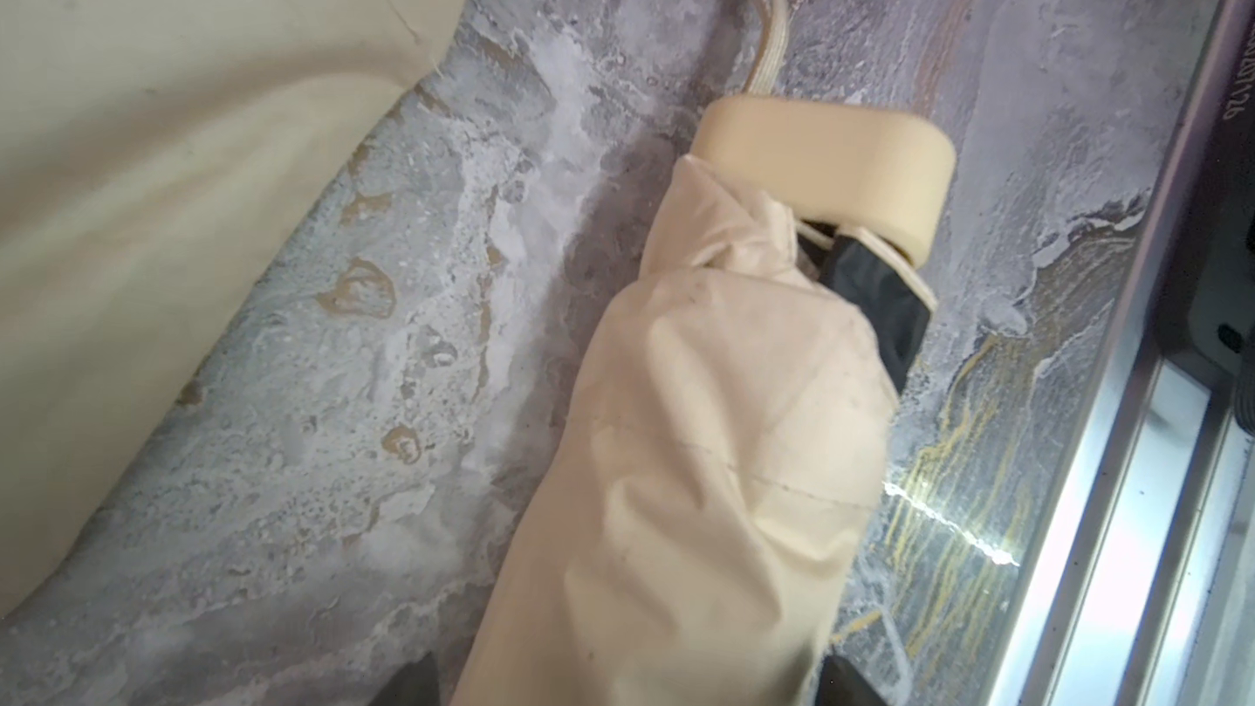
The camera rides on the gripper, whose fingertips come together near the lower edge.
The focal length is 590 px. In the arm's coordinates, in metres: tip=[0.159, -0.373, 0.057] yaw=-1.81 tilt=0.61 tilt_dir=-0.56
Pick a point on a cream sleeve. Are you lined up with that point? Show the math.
Cream sleeve: pixel (611, 611)
Going straight down, the gripper lands at: (627, 686)
Offset right in the picture: about -0.003 m
Offset up in the picture: about 0.011 m
Picture right, in the arm's axes = (cos(yaw), sin(yaw)) = (cos(-1.81), sin(-1.81)) = (-0.237, -0.972)
Picture up, in the arm's axes = (-sin(yaw), cos(yaw)) = (0.972, -0.237)
Move = offset right * picture right + offset up * picture up = -0.003 * (-0.237, -0.972) + 0.011 * (0.972, -0.237) = (0.011, 0.000) m
Goal = tip + move = (0.159, -0.373) + (0.011, 0.000) = (0.170, -0.373) m
Length of the move = sqrt(0.011^2 + 0.000^2) = 0.011 m
Lined up (within 0.02 m)? 0.011 < 0.02, so yes
